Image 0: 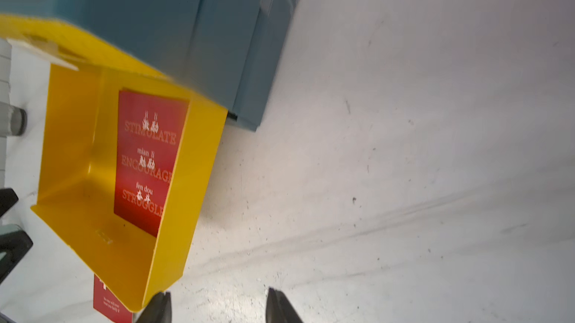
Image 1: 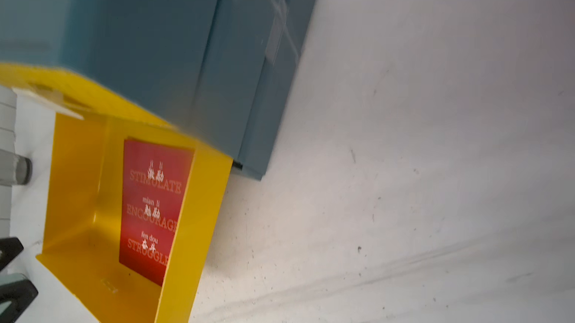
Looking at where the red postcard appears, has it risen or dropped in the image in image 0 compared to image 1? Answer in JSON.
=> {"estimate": "risen"}
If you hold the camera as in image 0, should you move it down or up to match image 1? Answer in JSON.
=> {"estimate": "up"}
